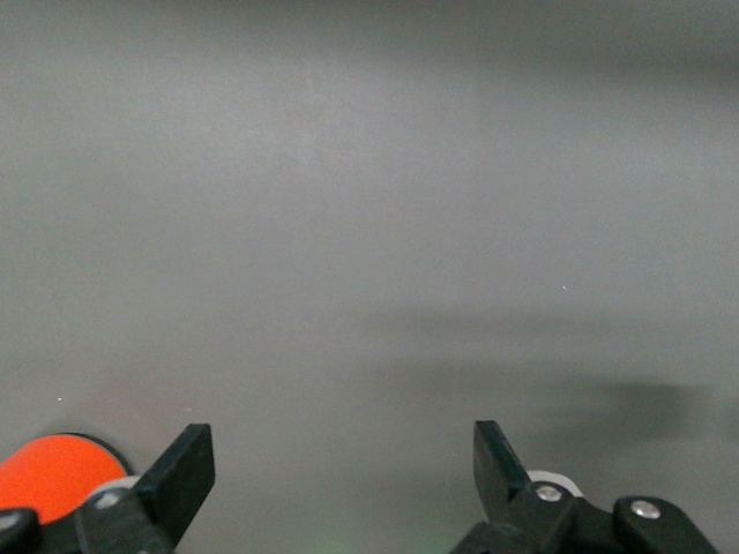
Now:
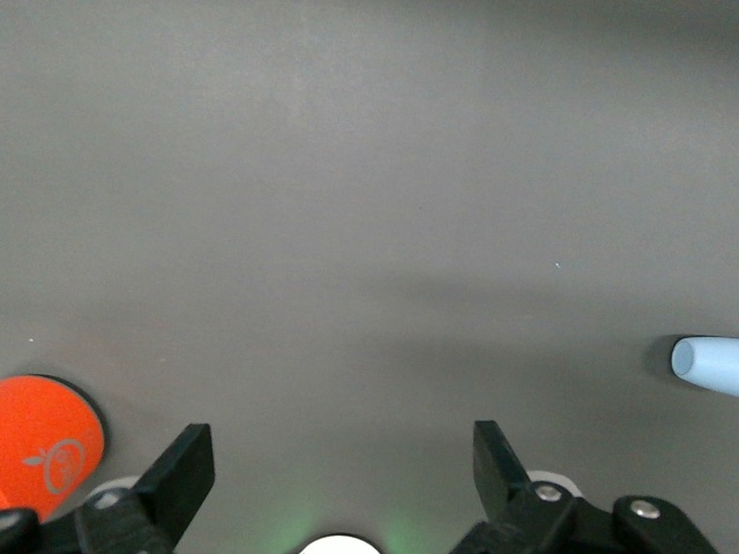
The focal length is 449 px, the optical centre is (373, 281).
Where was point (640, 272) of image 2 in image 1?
[643, 289]
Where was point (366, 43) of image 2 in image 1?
[367, 97]
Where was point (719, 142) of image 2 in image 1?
[702, 162]
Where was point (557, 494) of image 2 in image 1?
on the gripper
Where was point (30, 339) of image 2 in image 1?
[58, 398]
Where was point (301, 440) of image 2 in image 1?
[329, 480]
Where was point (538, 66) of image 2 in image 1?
[527, 106]
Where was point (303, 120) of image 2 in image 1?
[313, 171]
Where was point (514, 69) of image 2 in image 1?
[505, 111]
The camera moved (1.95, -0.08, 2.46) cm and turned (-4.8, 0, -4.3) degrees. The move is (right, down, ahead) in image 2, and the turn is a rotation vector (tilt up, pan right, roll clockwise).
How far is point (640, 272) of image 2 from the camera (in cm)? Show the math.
In image 1: (643, 289)
Lens distortion: small
With the camera's turn undone = (643, 289) rotated by (4.8, 0, 4.3) degrees = (643, 272)
Disparity in x = 643 - 640 = 3 px, too small to triangulate
Depth by eye ≈ 57.0 cm
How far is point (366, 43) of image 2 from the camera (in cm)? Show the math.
In image 1: (367, 97)
Lens distortion: small
With the camera's turn undone = (367, 97) rotated by (4.8, 0, 4.3) degrees = (383, 52)
Disparity in x = 383 - 366 = 17 px
Pixels from centre = 383 - 373 = 10 px
Depth = (focal length · move right - pixels from centre · move ahead) / disparity = (449 · 1.95 - 10 · 2.46) / 17 = (875.55 - 24.6) / 17 = 850.95 / 17 = 50.1 cm
